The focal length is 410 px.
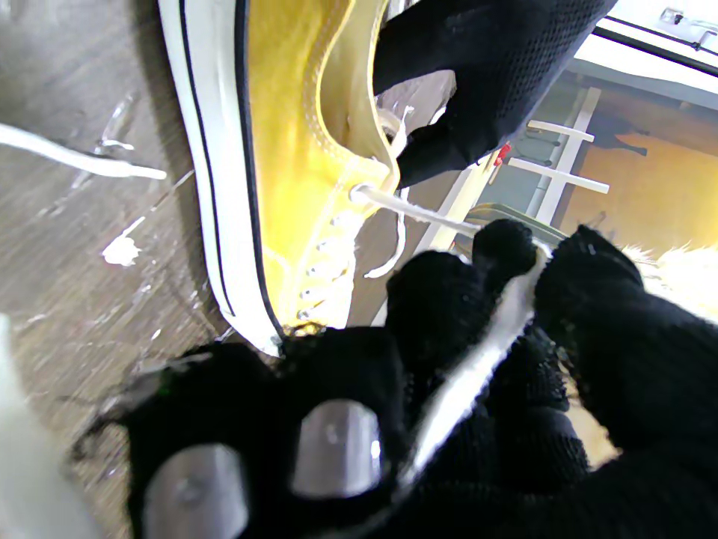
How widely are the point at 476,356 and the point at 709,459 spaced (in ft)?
0.139

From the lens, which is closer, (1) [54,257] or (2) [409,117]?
(1) [54,257]

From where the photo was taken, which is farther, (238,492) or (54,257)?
(54,257)

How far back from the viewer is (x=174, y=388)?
0.073 meters

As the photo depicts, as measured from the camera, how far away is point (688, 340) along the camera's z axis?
0.188 ft

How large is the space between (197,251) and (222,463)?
0.548 ft

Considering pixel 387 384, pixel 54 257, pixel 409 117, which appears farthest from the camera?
pixel 409 117

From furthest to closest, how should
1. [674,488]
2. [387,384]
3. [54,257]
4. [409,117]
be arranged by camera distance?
[409,117]
[54,257]
[387,384]
[674,488]

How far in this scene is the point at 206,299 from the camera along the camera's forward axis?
23.9 cm

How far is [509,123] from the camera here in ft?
0.588

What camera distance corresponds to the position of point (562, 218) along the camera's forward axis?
0.593 m

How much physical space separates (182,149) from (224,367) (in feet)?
0.433

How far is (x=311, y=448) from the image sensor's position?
0.207ft

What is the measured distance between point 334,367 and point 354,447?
0.014 meters

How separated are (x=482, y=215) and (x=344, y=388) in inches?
23.16

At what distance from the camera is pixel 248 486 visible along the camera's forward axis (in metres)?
0.064

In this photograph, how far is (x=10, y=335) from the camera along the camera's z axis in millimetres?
144

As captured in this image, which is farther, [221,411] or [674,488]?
[221,411]

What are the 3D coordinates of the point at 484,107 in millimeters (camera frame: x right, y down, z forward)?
(56, -72, 178)

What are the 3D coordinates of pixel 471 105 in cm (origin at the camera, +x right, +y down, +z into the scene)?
(5.1, -7.4, 18.1)

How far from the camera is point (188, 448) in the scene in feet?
0.213

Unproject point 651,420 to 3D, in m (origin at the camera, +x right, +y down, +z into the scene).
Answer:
(0.043, 0.022, 0.055)

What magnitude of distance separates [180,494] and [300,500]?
0.055 ft
